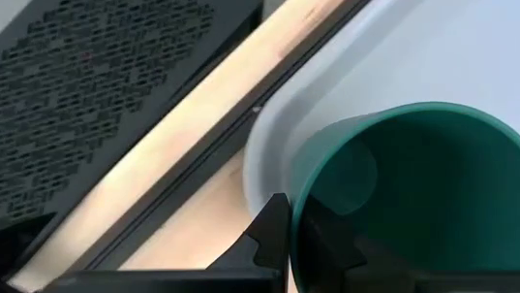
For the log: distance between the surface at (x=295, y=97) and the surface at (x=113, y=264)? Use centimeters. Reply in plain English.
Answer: I'd say 15.0 cm.
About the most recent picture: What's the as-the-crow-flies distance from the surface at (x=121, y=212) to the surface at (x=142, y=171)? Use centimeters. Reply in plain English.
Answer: It comes to 2.8 cm.
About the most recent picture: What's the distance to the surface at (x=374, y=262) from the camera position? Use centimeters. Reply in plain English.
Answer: Roughly 6.0 cm from the viewpoint.
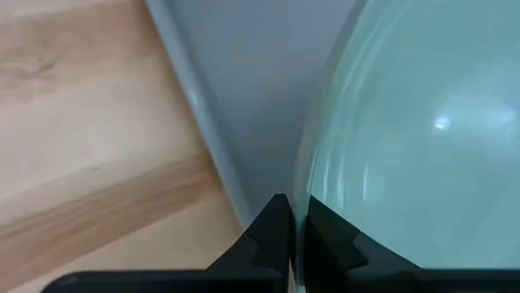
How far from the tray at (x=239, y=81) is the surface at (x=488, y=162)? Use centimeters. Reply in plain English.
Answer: Just about 14.8 cm.
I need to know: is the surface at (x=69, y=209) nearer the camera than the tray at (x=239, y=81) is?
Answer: yes
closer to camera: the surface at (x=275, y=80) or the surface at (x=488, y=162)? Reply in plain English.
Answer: The surface at (x=488, y=162), by the look of it.
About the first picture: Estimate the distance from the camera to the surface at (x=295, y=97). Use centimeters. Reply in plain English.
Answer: It's 17.9 cm away.
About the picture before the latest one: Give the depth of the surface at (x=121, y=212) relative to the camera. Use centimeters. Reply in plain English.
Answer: Approximately 18.8 cm.
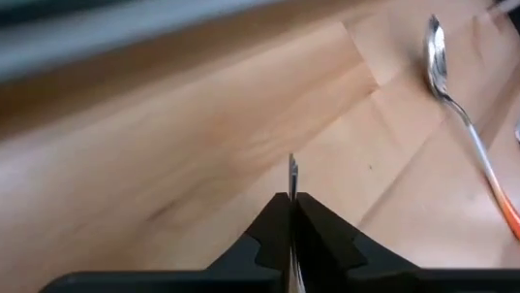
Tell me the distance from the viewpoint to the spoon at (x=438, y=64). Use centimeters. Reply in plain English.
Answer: Its depth is about 20.9 cm.
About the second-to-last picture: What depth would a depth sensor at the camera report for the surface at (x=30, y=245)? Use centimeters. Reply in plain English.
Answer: It's 16.4 cm away.
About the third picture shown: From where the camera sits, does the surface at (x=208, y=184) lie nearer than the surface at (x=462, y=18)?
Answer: yes
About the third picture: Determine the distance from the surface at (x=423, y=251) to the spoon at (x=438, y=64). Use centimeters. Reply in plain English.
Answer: Roughly 12.4 cm.
